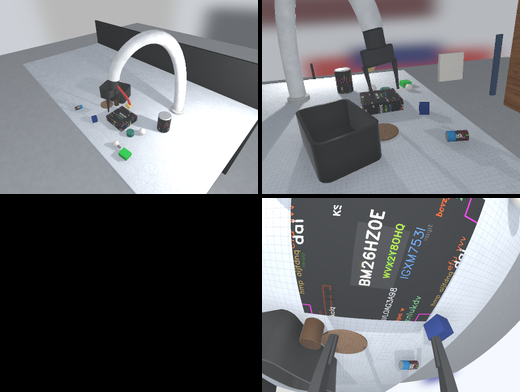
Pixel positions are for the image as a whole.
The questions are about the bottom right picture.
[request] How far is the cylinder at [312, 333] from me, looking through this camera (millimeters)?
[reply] 161 millimeters
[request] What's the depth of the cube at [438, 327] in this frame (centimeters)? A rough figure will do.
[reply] 20 centimeters
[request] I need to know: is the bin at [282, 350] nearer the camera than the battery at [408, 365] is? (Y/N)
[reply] Y
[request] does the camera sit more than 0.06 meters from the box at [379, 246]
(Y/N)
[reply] Y
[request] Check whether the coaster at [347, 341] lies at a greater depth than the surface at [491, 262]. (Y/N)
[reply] Y
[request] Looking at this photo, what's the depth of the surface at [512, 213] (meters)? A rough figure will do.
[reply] 0.11 meters
